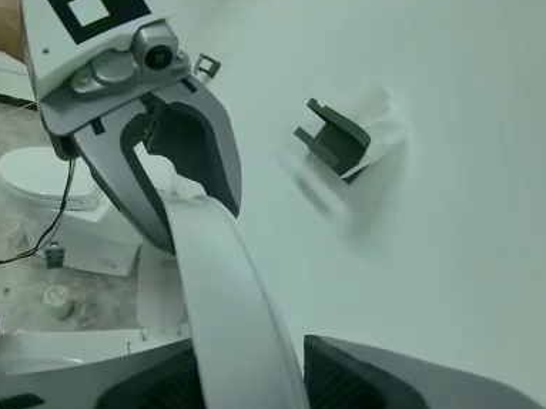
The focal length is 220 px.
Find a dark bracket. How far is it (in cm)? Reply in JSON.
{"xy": [342, 143], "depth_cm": 44.3}
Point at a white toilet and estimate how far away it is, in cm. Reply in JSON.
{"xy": [99, 238], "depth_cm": 77.9}
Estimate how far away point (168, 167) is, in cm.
79.0
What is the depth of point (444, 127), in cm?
31.0
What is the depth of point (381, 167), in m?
0.394
